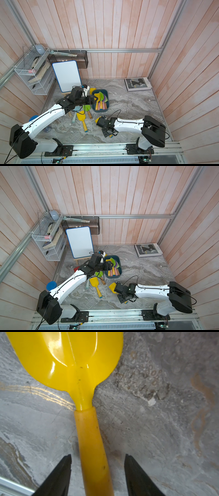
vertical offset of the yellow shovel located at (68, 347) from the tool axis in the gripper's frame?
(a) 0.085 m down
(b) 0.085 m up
b
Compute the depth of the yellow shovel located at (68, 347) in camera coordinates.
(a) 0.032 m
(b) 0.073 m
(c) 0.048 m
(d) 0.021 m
b
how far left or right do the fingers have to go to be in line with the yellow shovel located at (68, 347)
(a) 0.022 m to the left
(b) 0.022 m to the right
a
